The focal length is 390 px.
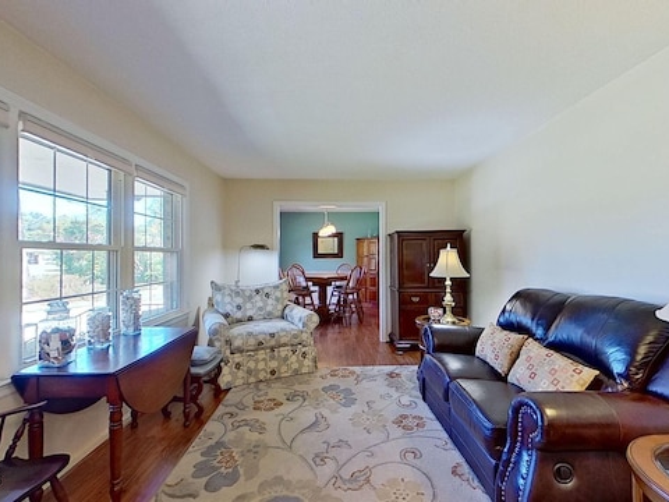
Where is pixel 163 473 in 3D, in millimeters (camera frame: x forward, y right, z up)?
(2178, -939, -1226)

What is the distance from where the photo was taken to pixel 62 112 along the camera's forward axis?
2191 millimetres

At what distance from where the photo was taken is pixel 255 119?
9.98 ft

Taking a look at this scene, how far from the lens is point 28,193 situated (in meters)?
2.09

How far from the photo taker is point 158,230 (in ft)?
11.9

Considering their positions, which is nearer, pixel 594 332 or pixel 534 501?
pixel 534 501

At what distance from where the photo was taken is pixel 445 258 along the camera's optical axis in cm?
380

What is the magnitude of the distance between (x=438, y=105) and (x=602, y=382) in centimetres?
196

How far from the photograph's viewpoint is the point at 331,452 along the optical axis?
7.78ft

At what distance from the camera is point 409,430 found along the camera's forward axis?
2.65 m

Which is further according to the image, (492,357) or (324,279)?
(324,279)

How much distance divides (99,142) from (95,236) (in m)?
0.61

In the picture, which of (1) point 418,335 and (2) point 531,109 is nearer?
(2) point 531,109

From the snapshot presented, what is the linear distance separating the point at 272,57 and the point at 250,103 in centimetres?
68

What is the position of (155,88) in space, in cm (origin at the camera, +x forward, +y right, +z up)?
(249, -112, 102)

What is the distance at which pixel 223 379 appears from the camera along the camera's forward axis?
351 cm

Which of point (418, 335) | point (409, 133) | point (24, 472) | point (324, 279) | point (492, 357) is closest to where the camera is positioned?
point (24, 472)

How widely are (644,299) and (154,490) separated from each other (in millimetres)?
2825

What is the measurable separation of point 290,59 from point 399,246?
3.15 m

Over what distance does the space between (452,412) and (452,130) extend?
2.22m

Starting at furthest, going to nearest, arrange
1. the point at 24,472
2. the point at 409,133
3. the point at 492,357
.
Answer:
the point at 409,133 → the point at 492,357 → the point at 24,472

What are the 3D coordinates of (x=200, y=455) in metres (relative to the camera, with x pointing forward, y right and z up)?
(2.36, -0.80, -1.22)

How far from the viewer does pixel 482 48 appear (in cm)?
200
